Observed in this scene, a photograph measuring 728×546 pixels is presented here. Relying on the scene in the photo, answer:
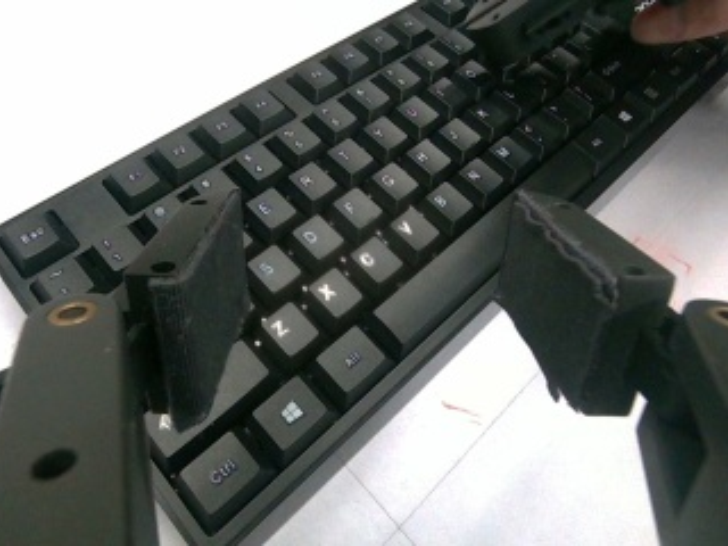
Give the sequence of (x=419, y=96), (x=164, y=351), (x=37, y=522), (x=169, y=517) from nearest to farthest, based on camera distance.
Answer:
(x=37, y=522) < (x=164, y=351) < (x=169, y=517) < (x=419, y=96)

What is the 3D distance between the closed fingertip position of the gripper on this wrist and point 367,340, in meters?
0.051

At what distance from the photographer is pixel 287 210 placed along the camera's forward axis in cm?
17.0

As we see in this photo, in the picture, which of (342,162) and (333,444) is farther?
(342,162)

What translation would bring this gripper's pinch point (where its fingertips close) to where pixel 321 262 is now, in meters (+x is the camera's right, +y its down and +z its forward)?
(-0.014, 0.001, 0.055)

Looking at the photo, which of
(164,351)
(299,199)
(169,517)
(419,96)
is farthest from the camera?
(419,96)

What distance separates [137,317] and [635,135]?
215 mm

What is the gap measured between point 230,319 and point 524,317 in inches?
2.42

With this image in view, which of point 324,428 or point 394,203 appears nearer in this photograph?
point 324,428

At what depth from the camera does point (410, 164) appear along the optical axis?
190mm

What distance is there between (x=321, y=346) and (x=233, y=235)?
0.197 feet

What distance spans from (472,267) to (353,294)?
0.043 meters

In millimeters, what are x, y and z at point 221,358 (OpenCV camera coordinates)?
(-28, 17, 95)

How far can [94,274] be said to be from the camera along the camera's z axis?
0.503 feet

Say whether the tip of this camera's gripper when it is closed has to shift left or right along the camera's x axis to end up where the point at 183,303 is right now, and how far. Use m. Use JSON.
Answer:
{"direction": "left", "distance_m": 0.028}

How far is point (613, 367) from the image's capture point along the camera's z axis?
0.274ft

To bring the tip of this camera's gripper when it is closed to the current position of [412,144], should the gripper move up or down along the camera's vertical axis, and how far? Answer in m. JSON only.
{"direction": "up", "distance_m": 0.046}

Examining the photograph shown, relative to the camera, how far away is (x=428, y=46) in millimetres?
221

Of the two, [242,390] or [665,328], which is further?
[242,390]

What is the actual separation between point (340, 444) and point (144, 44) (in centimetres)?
21.2

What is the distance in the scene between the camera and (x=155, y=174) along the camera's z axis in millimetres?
175

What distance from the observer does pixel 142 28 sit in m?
0.242

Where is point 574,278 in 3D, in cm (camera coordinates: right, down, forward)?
(3.7, 0.1, 8.8)

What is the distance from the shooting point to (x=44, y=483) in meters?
0.049

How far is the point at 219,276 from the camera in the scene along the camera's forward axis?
94 millimetres

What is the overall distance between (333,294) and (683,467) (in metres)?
0.105

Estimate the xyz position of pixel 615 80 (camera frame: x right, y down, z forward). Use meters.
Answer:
(0.114, -0.087, 0.228)
